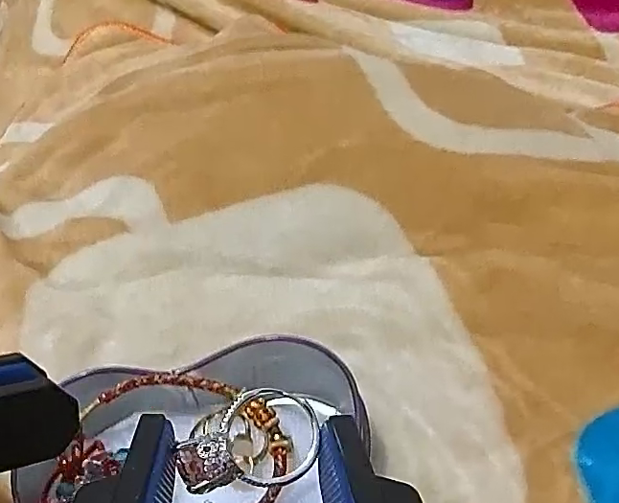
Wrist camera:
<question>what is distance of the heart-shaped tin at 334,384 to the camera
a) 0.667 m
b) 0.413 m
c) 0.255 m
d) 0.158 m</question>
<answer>d)</answer>
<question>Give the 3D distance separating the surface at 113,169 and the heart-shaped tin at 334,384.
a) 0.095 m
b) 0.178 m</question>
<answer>b)</answer>
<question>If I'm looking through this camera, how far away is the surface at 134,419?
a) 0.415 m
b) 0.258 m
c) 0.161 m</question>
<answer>c)</answer>
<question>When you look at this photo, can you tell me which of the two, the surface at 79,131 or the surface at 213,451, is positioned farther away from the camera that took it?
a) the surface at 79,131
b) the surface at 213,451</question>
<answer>a)</answer>
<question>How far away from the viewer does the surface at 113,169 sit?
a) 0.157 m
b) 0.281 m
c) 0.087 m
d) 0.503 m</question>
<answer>b)</answer>
